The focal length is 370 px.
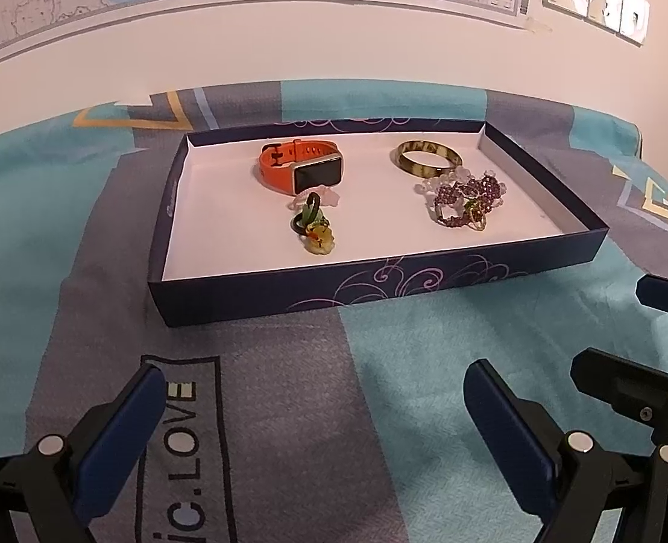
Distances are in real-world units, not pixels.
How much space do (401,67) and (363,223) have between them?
0.819 ft

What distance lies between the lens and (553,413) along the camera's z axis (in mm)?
150

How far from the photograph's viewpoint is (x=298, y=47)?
34.5 cm

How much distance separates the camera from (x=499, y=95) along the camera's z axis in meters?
0.41

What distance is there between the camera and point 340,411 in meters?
0.15

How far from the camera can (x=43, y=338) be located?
0.16 metres

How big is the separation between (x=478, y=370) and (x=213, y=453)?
107 millimetres

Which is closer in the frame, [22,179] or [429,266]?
[429,266]

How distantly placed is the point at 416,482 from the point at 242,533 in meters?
0.07

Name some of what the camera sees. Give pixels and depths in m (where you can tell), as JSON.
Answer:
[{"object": "green-brown bangle", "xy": [427, 157]}, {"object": "orange smartwatch", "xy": [298, 169], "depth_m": 0.253}, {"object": "dark blue shallow box", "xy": [370, 288], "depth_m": 0.190}]

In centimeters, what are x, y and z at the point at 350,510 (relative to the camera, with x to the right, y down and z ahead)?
(0.8, 9.1, 12.1)

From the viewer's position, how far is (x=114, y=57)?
0.30m

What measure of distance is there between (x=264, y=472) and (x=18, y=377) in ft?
0.47

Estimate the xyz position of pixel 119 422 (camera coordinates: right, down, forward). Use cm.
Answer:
(-5.1, 3.7, 7.4)

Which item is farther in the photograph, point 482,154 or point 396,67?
point 396,67

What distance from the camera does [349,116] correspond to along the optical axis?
0.39m

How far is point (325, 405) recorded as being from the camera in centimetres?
15.5

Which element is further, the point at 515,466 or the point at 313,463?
the point at 313,463
